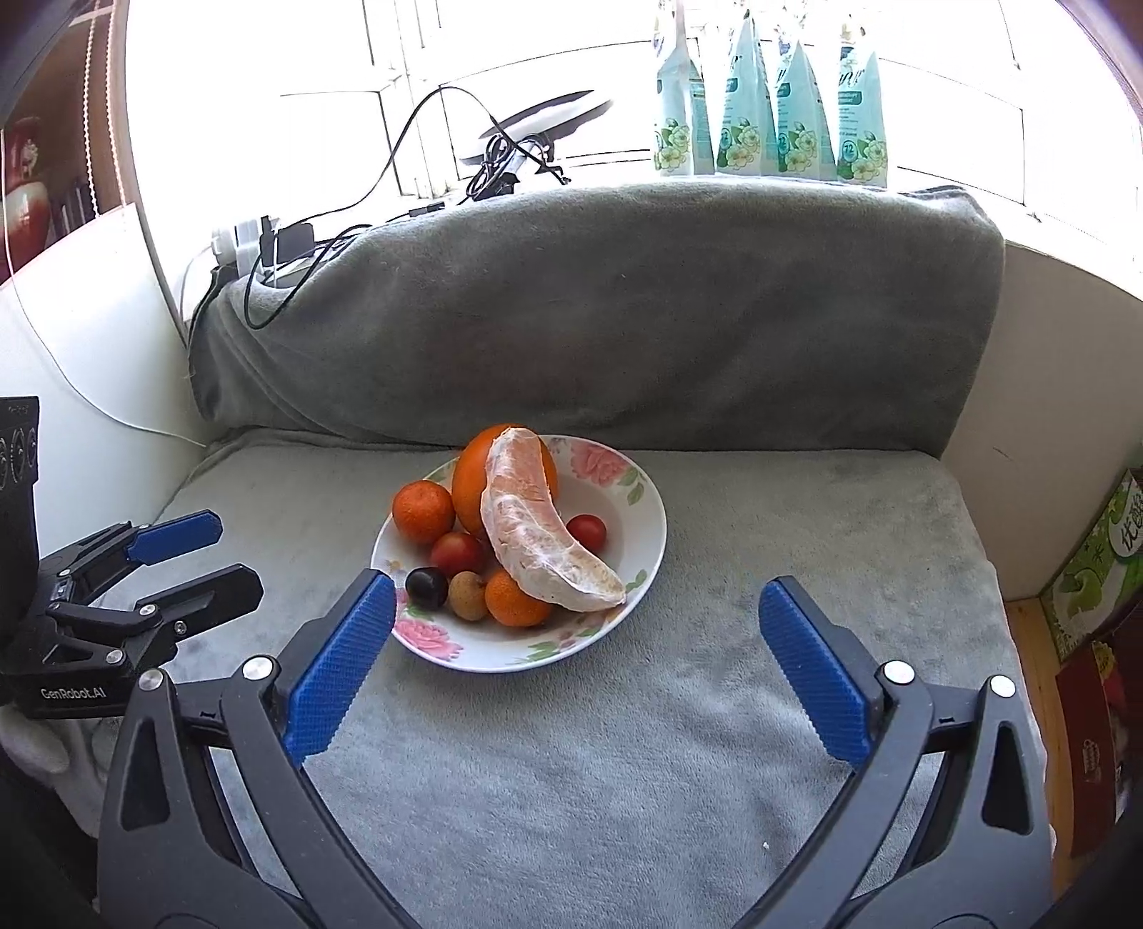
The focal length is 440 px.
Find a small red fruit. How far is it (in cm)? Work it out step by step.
Pixel: (458, 553)
Edges: (438, 539), (480, 572)
Apparent size = √((480 − 438)² + (572 − 539)²) = 53 px
Real size ≈ 3.2 cm
Distance from the camera = focal length × real size ÷ apparent size = 440 × 3.2 ÷ 53 = 26.6 cm
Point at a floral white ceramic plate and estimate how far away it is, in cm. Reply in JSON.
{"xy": [601, 482], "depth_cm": 28.8}
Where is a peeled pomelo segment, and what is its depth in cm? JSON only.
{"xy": [553, 569], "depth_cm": 19.4}
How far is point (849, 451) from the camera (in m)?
0.29
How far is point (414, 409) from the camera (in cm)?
35.9
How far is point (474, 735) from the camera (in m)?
0.18
